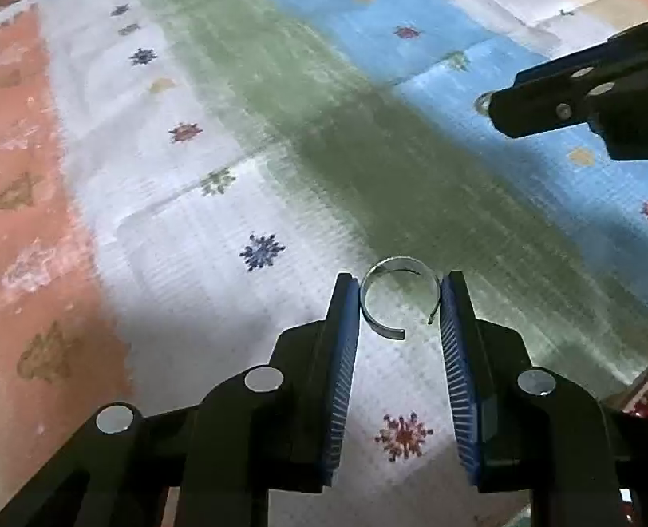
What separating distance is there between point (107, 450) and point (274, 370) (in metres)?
0.034

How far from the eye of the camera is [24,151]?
31.9 cm

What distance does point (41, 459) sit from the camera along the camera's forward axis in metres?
0.201

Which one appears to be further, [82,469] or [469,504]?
[469,504]

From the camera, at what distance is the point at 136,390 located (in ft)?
0.723

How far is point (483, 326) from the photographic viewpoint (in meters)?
0.098

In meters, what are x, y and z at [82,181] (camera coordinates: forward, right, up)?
(0.296, -0.162, 0.047)

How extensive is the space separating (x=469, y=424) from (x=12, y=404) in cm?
24.3

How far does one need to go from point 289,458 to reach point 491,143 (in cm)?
25.7

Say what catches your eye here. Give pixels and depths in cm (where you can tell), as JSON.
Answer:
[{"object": "silver open ring", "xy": [397, 297]}, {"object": "striped bedspread", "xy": [231, 122], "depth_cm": 31.4}]

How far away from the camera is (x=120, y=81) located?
1.157 feet

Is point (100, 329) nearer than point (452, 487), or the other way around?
point (452, 487)

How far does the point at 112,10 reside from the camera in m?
0.419

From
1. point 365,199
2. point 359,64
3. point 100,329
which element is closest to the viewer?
point 100,329

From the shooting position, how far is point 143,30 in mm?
390

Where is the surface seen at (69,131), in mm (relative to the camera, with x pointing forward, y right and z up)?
(325, -195, 89)

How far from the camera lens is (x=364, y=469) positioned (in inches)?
7.59

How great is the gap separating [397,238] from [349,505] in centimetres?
13.6
